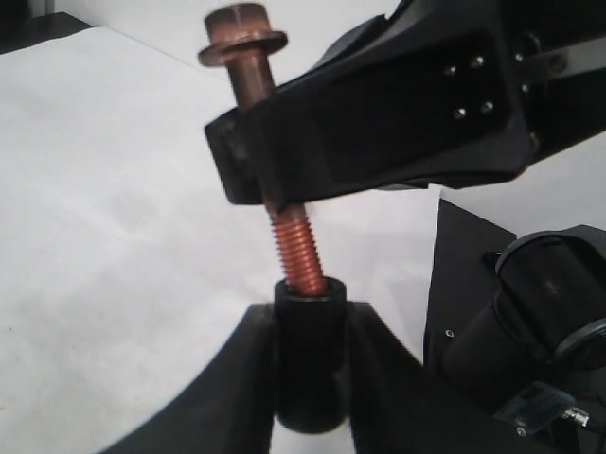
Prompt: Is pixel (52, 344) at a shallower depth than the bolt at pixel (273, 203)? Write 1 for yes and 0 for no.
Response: 0

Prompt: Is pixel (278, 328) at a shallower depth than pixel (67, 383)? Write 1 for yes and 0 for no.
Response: 1

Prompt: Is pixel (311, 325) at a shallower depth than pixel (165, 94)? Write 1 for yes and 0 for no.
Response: 1

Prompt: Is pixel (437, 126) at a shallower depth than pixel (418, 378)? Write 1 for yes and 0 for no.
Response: 0

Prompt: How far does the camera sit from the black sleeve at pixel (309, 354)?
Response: 10.5 cm

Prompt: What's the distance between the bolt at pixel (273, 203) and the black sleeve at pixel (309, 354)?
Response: 3.5 cm

